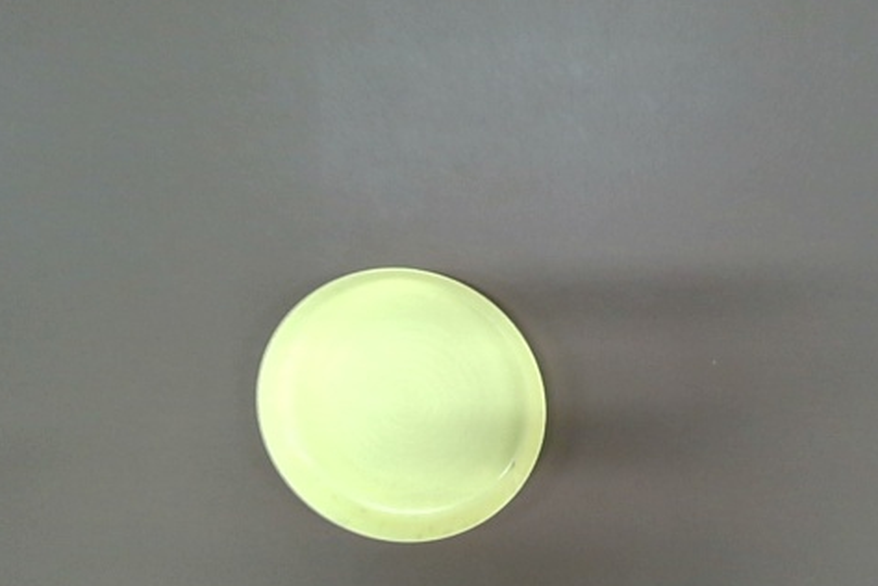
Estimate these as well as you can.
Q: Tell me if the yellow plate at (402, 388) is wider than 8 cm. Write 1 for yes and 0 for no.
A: 1
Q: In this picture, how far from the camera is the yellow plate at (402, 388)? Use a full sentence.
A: The yellow plate at (402, 388) lies at roughly 47.2 cm from the camera.
